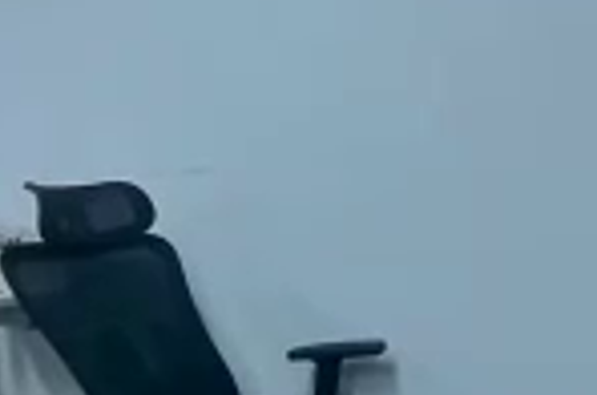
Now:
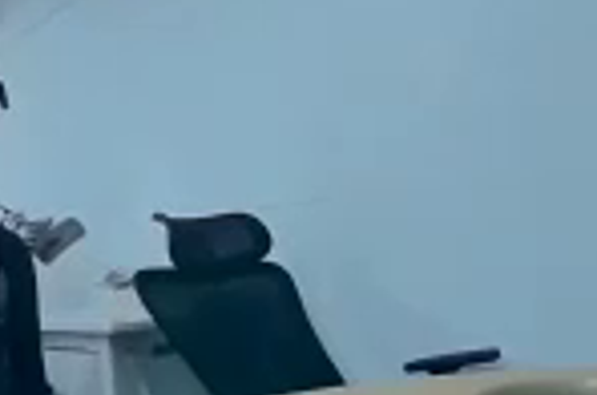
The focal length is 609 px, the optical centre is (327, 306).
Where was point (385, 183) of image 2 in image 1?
[278, 158]
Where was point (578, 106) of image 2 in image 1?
[484, 97]
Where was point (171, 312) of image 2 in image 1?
[41, 289]
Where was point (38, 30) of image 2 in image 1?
out of view
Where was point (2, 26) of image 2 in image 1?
out of view
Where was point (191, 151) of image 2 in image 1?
[80, 106]
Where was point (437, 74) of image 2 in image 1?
[341, 47]
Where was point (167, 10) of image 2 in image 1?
out of view
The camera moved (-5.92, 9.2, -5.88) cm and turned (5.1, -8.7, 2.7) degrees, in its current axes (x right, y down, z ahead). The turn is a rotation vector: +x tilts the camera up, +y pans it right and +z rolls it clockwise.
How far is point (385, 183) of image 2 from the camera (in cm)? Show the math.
In image 1: (278, 158)
Lens distortion: small
Corrected for the turn = (278, 158) rotated by (-5.1, 8.7, -2.7) degrees = (365, 215)
Disparity in y = 215 - 183 = 32 px
Pixels from centre = 215 - 306 = -91 px
Depth = (focal length × move down - pixels from centre × move ahead) / disparity = (609 × 9.2 - (-91) × (-5.88)) / 32 = (5602.8 - 535.08) / 32 = 5067.72 / 32 = 158.4 cm
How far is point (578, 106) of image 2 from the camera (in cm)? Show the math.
In image 1: (484, 97)
Lens distortion: too large to triangulate
Depth ≈ 129.6 cm
